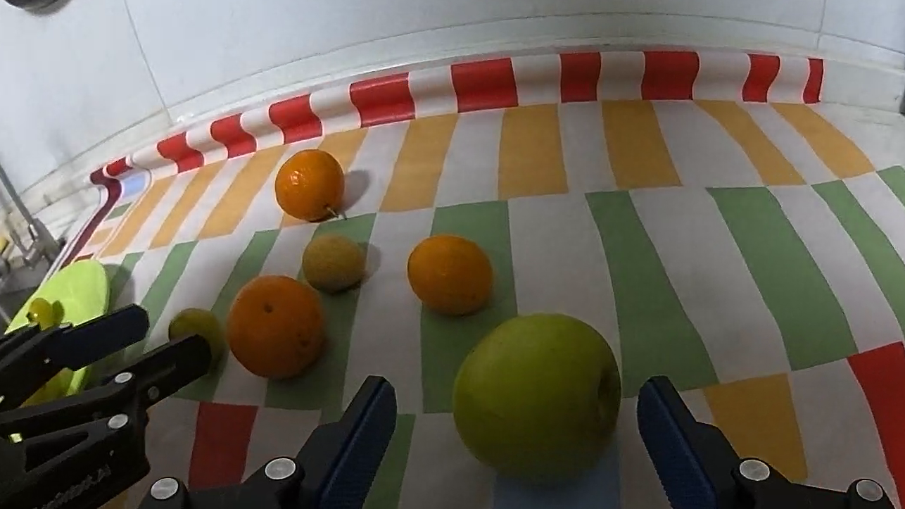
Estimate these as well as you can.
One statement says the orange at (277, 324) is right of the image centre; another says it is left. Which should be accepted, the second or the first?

the second

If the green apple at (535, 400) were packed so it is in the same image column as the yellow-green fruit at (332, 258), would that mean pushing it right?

no

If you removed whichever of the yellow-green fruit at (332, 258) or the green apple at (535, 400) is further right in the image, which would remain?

the yellow-green fruit

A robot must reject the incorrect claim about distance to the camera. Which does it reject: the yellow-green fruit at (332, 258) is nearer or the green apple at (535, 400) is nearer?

the yellow-green fruit is nearer

